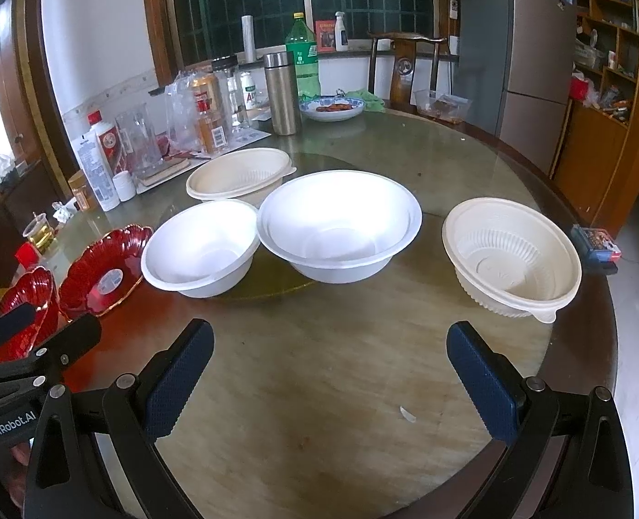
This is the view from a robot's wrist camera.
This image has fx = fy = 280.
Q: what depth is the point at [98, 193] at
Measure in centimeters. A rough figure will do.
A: About 40 centimeters.
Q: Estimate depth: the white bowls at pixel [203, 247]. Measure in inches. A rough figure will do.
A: It's about 12 inches away.
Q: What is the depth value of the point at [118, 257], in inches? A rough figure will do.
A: Somewhere near 12 inches.
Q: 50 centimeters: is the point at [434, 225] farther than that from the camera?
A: no
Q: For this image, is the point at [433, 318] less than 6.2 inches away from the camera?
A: no
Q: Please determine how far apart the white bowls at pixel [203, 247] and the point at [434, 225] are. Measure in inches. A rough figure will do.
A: Close to 12 inches.
